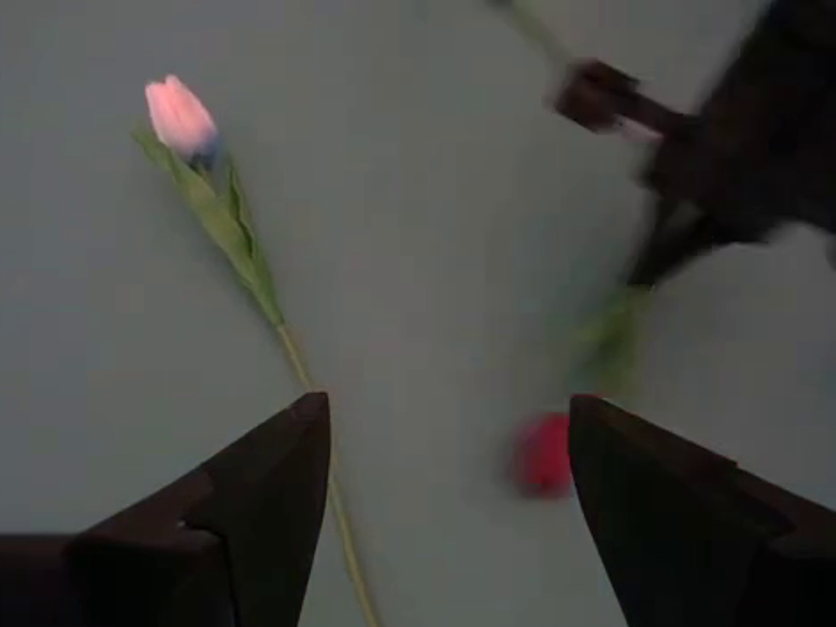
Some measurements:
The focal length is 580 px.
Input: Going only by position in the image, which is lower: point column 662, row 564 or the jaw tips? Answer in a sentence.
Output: In the image, point column 662, row 564 appears lower than the jaw tips.
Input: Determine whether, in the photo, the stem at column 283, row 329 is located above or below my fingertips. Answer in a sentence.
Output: The stem at column 283, row 329 appears above the fingertips in the photo.
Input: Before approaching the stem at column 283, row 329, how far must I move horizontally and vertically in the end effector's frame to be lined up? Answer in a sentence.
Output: Aligning the claw with the stem at column 283, row 329 in the tool frame takes 8 centimetres to the left and 5 centimetres down.
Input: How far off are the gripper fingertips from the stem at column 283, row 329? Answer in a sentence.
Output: The stem at column 283, row 329 is located 22 centimetres from the end effector's fingertips.
